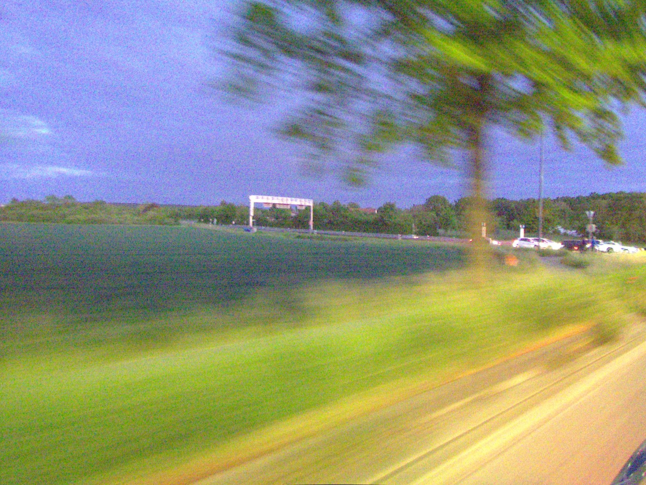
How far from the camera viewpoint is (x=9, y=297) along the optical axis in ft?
47.9

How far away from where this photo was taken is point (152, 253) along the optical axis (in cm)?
3549

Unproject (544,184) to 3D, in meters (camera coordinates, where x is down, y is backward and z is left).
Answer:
(-5.48, -38.80, -21.88)

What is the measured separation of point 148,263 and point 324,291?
51.2 ft

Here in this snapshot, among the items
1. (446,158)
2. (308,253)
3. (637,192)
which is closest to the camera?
(446,158)

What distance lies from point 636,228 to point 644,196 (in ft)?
20.6

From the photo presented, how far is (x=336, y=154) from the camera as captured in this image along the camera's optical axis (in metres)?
8.56

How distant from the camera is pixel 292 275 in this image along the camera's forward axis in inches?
831

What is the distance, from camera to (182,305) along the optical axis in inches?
526

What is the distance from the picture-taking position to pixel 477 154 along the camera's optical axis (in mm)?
6420

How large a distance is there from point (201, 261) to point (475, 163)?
82.1ft

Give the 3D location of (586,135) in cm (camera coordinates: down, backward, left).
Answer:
(-218, -827, -560)

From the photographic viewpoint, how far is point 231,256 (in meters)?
33.0

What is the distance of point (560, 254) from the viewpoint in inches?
1452

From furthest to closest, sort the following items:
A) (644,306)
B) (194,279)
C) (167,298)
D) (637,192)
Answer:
1. (637,192)
2. (194,279)
3. (167,298)
4. (644,306)

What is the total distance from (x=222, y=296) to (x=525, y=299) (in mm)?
11560

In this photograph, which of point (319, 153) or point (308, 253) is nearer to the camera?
point (319, 153)

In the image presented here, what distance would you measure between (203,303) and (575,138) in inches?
468

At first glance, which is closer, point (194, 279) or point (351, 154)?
point (351, 154)

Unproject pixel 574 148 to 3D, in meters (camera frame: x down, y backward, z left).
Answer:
(-2.02, -8.72, -5.62)

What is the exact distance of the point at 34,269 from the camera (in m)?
23.3

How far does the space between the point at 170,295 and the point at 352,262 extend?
48.6ft

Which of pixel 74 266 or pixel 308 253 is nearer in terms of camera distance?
pixel 74 266
